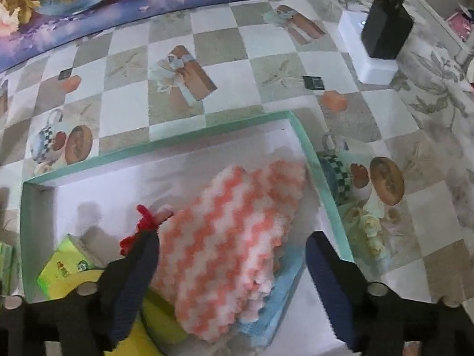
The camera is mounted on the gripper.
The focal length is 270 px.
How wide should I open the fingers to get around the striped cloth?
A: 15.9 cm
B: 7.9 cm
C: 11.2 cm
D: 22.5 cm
B
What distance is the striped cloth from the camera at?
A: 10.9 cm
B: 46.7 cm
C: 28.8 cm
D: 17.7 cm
D
